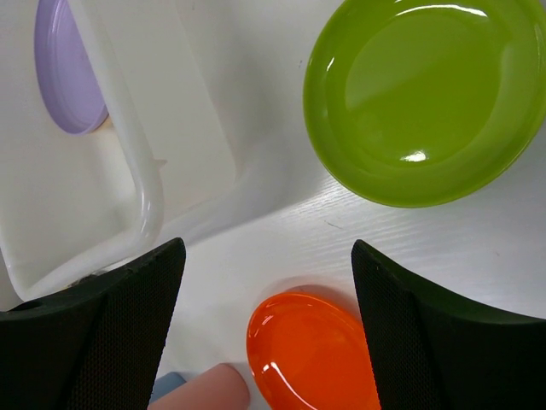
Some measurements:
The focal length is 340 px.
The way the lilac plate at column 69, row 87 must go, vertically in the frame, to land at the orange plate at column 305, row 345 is down.
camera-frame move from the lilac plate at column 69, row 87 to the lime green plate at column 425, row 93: 37.4cm right, 8.1cm down and 22.2cm back
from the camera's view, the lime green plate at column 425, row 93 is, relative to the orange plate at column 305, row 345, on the right.
